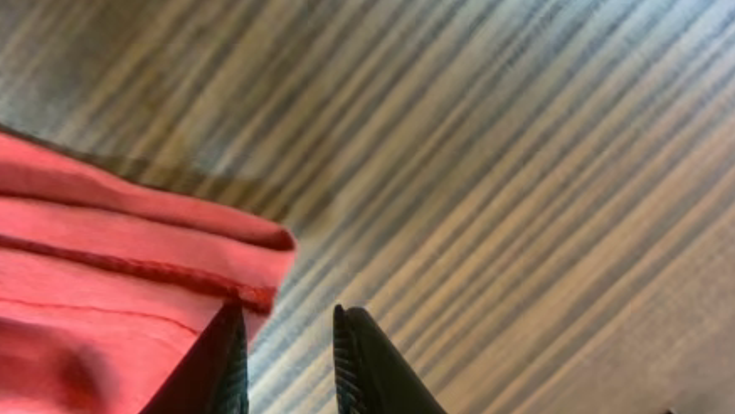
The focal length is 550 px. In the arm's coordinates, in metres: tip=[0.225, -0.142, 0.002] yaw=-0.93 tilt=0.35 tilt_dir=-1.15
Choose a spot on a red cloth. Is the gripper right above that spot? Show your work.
Red cloth: pixel (2, 285)
Going straight down, the gripper lands at: (281, 282)
Error right in the picture ≈ -0.046 m
Error up in the picture ≈ 0.012 m
Picture right, in the arm's axes = (cos(yaw), sin(yaw)) = (cos(-0.93), sin(-0.93)) = (0.598, -0.802)
Picture up, in the arm's axes = (-sin(yaw), cos(yaw)) = (0.802, 0.598)
Move = error right * picture right + error up * picture up = -0.046 * (0.598, -0.802) + 0.012 * (0.802, 0.598) = (-0.018, 0.044) m
Goal = tip + move = (0.225, -0.142) + (-0.018, 0.044) = (0.207, -0.098) m
Distance to move = sqrt((-0.018)^2 + 0.044^2) = 0.048 m
Lined up (within 0.02 m)? 0.048 >= 0.02, so no
